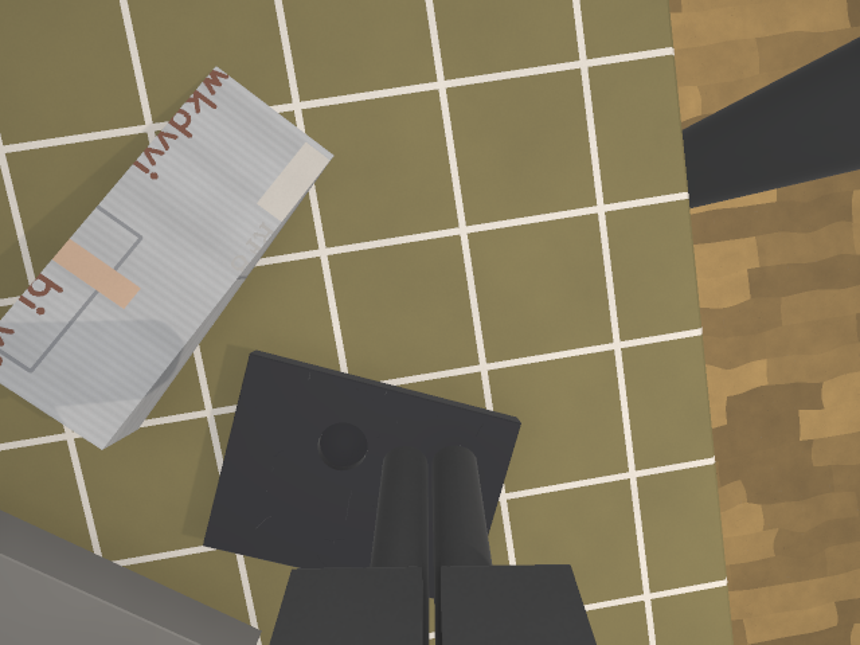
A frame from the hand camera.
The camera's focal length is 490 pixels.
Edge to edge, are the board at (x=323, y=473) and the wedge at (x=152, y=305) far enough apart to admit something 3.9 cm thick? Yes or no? No
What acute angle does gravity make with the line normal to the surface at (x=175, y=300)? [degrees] 10
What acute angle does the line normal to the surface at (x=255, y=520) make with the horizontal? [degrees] 90
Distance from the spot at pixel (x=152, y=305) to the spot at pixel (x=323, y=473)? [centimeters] 9.1
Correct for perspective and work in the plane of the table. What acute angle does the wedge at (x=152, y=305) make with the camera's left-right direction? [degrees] 53
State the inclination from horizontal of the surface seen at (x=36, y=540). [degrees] 90
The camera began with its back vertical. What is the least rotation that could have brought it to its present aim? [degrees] 84
